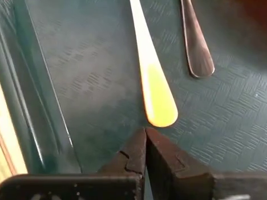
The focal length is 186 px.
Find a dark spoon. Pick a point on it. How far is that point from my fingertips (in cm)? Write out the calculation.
Where the fingertips would meet: pixel (147, 134), depth ≈ 10.9 cm
Dark spoon: pixel (194, 46), depth ≈ 12.9 cm
Ahead = object depth − fingertip depth = 12.9 − 10.9 = 2.0 cm
Right of the fingertips ≈ 3.5 cm
Down from the fingertips ≈ -5.8 cm
Straight-line distance = √(ahead² + right² + down²) = √(2.0² + 3.5² + (-5.8)²) = 7.1 cm
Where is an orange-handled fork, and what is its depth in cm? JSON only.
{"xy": [155, 93], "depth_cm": 12.2}
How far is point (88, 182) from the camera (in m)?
0.034
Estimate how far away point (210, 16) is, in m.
0.130
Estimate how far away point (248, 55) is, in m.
0.129
